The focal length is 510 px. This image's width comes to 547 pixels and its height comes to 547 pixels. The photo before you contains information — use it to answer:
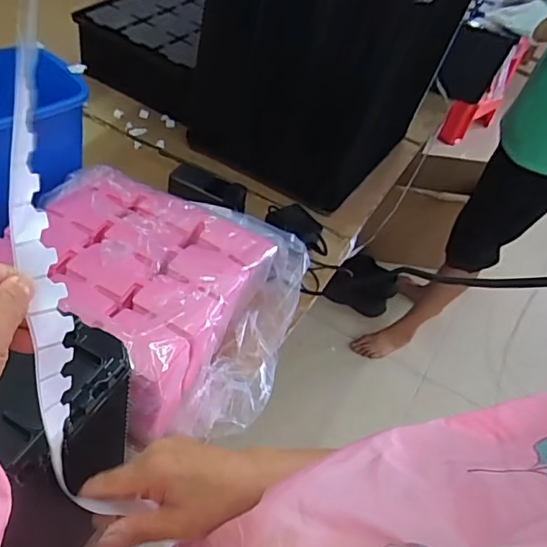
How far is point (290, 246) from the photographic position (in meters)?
0.824

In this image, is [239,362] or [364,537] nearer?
[364,537]

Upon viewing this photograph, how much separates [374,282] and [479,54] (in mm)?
800

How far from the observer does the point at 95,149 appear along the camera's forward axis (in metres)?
1.081

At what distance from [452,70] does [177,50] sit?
68.2 cm

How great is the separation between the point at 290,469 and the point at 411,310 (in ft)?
5.415

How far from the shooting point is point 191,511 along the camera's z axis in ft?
0.973

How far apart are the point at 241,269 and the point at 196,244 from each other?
74 millimetres

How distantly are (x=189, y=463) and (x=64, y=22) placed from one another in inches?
61.29

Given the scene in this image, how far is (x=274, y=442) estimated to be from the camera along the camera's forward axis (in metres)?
1.661

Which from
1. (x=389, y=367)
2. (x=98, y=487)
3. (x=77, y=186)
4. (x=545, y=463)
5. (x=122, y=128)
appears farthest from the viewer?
(x=389, y=367)

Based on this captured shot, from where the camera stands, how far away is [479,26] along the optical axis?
58.43 inches

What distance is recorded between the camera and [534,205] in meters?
1.656

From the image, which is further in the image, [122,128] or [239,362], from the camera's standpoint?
[122,128]

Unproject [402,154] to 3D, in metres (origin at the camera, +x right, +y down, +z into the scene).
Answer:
(0.257, -0.232, 1.250)

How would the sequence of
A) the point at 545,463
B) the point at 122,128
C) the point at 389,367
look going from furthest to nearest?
1. the point at 389,367
2. the point at 122,128
3. the point at 545,463

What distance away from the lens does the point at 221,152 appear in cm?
140.6

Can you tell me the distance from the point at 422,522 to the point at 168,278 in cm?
49.5

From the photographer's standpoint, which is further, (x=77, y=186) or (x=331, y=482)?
(x=77, y=186)

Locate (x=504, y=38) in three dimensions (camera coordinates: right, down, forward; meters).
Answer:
(0.489, -0.493, 1.422)

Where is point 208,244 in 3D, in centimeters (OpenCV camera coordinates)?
(-9.4, -3.5, 73.2)

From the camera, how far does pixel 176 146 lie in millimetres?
1106

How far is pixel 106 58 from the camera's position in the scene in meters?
1.162
